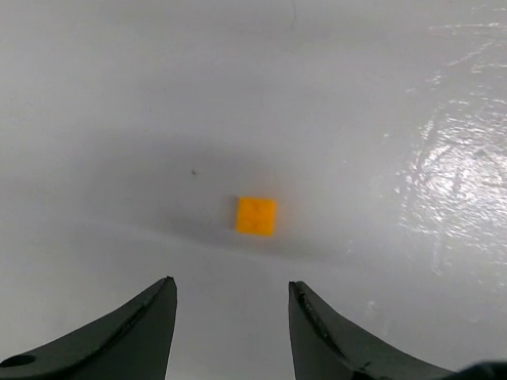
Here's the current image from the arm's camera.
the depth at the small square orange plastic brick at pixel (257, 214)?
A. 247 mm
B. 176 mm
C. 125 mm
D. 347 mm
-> B.
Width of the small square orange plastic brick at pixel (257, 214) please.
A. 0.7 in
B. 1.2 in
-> A.
